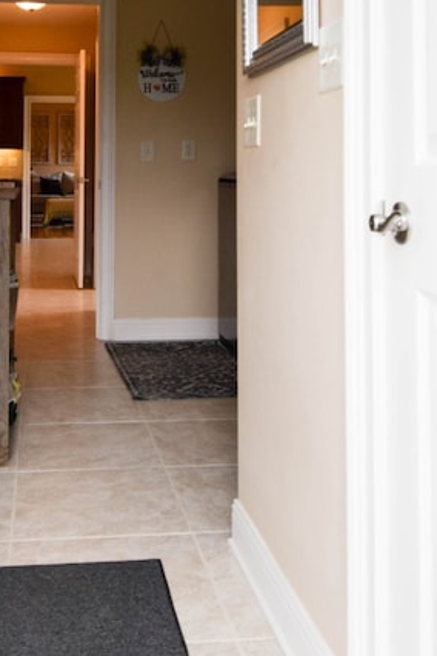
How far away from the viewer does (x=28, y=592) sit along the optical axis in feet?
6.48

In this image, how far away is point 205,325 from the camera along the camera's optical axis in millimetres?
4899

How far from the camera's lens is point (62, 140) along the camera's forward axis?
11.8 metres

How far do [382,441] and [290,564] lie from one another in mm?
580

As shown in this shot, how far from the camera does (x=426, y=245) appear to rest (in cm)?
114

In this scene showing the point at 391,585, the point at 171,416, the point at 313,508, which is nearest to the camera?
the point at 391,585

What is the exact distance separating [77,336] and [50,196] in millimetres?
7336

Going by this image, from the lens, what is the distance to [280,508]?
1.86 meters

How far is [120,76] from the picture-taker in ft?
14.8

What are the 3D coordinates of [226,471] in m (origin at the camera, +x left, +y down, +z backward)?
(-0.02, 0.45, -2.78)

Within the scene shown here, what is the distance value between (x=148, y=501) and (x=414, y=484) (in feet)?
4.62

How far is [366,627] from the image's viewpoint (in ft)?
4.57

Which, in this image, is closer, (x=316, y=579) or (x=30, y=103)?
(x=316, y=579)

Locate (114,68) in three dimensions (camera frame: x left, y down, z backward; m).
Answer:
(0.60, -1.52, -4.49)

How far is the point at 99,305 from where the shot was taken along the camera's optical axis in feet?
15.7

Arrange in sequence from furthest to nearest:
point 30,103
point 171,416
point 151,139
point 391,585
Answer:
point 30,103, point 151,139, point 171,416, point 391,585

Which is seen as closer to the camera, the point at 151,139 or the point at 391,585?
the point at 391,585

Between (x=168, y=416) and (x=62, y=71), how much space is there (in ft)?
28.2

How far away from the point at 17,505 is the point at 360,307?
4.87 feet

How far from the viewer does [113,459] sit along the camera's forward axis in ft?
9.31

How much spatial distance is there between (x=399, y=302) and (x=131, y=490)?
154 centimetres

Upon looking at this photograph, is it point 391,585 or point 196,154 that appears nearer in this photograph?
point 391,585

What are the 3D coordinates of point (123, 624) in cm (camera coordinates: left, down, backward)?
(21, 62, -186)
